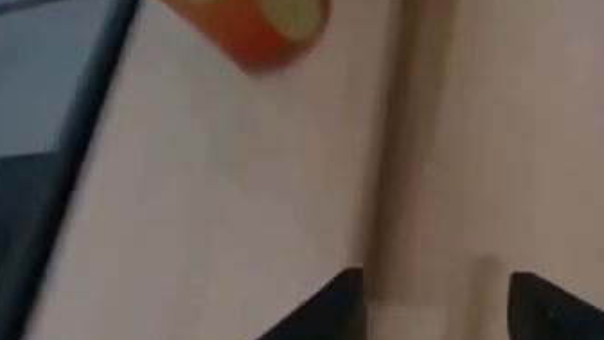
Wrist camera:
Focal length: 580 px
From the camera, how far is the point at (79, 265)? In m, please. 0.35 meters
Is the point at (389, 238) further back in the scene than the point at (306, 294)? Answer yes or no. yes
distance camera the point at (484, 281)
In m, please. 0.26 meters
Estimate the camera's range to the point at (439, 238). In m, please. 0.28 meters
